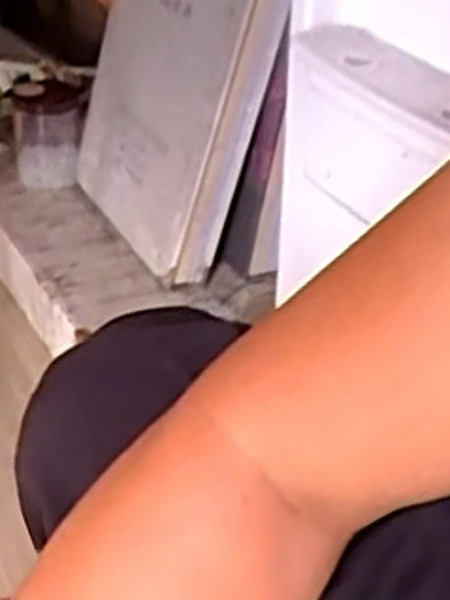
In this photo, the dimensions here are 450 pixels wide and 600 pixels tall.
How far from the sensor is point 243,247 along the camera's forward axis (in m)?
1.28

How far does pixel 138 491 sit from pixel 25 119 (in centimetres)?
126.7

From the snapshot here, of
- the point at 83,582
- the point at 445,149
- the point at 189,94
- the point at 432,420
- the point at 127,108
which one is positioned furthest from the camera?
the point at 127,108

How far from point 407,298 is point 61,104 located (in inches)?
47.80

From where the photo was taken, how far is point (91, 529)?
37.1 cm

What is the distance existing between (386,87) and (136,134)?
2.109ft

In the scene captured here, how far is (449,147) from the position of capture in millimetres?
703

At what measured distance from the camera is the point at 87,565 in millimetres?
362

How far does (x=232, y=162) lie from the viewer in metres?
1.21

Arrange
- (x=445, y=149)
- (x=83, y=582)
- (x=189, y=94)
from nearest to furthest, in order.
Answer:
(x=83, y=582) < (x=445, y=149) < (x=189, y=94)

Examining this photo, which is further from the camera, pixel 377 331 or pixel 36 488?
pixel 36 488

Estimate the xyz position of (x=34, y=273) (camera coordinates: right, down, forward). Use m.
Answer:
(-0.227, -0.030, 1.274)

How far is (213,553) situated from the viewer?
0.36 meters

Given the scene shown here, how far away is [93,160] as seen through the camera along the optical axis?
1460 millimetres

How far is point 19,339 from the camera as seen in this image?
136.9 cm

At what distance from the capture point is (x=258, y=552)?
14.19 inches

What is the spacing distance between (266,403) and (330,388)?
2.6 centimetres

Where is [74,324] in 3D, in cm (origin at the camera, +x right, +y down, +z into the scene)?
(-16.8, 2.8, 118.6)

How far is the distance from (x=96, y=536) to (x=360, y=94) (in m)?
0.47

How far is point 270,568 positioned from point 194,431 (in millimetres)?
54

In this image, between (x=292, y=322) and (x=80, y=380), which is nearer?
(x=292, y=322)

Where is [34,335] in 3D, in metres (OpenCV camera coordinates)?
(-0.247, 0.047, 1.385)
